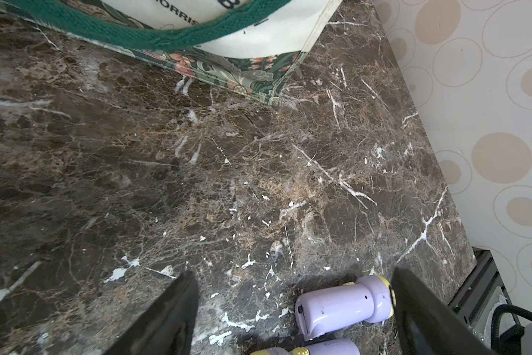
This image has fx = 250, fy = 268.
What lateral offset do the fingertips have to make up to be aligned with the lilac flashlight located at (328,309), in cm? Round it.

right 3

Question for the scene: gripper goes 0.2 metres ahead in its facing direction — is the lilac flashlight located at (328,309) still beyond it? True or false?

false

